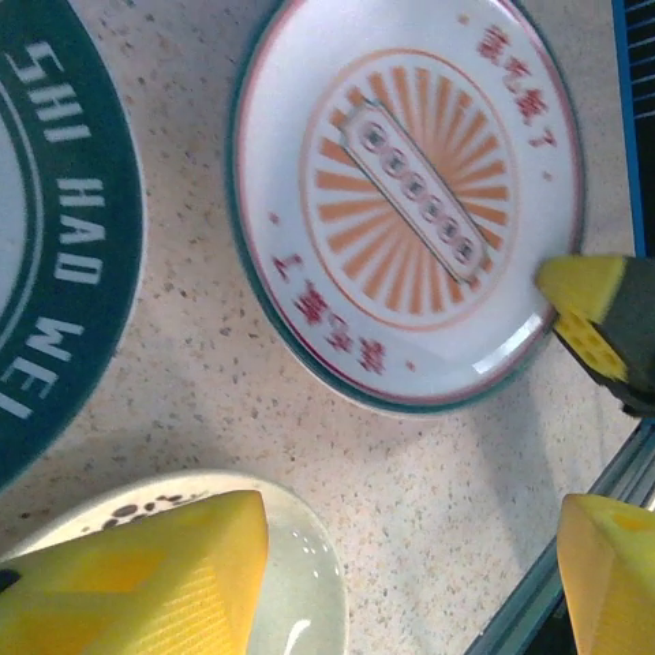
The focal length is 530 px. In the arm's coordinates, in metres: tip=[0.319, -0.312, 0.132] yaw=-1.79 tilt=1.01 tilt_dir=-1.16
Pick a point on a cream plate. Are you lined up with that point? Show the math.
Cream plate: pixel (302, 620)
Where the gripper would land if lowered straight down: (119, 446)
Error right in the image ≈ 0.076 m
Error up in the image ≈ -0.083 m
Image right, in the arm's axes = (cos(yaw), sin(yaw)) = (cos(-1.79), sin(-1.79)) = (-0.217, -0.976)
Image up, in the arm's axes = (-sin(yaw), cos(yaw)) = (0.976, -0.217)
Move = error right × image right + error up × image up = 0.076 × (-0.217, -0.976) + (-0.083) × (0.976, -0.217) = (-0.098, -0.056) m
Goal = tip + move = (0.319, -0.312) + (-0.098, -0.056) = (0.221, -0.368) m
Length of the move = √((-0.098)² + (-0.056)²) = 0.113 m
Lined up (within 0.02 m)? 0.113 ≥ 0.02, so no
